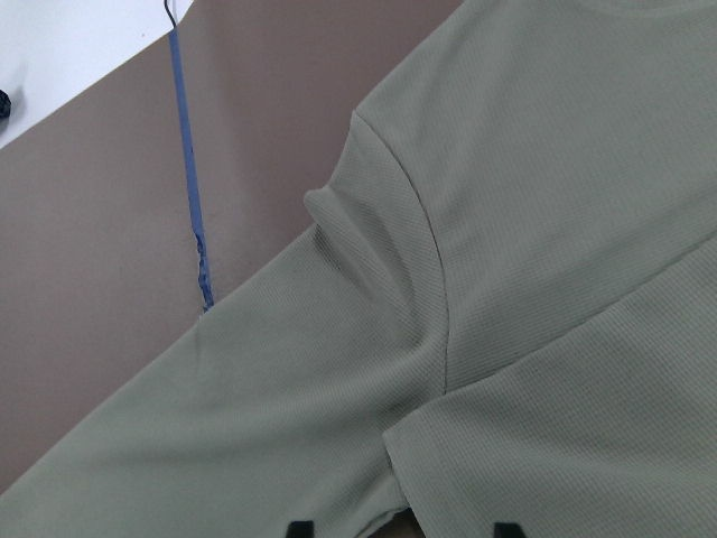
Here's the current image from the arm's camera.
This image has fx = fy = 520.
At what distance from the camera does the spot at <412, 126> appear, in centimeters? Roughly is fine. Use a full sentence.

From where the picture was taken, the spot at <412, 126> is about 31 centimeters away.

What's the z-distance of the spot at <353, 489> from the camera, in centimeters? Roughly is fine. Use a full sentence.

From the viewpoint of this photo, the spot at <353, 489> is 28 centimeters away.

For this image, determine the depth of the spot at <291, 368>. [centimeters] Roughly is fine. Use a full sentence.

The distance between the lens and the spot at <291, 368> is 31 centimeters.

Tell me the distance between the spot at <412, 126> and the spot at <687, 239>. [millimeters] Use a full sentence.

Between the spot at <412, 126> and the spot at <687, 239>, the distance is 159 millimeters.

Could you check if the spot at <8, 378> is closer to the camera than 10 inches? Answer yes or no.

no

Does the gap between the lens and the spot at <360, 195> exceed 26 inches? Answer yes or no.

no

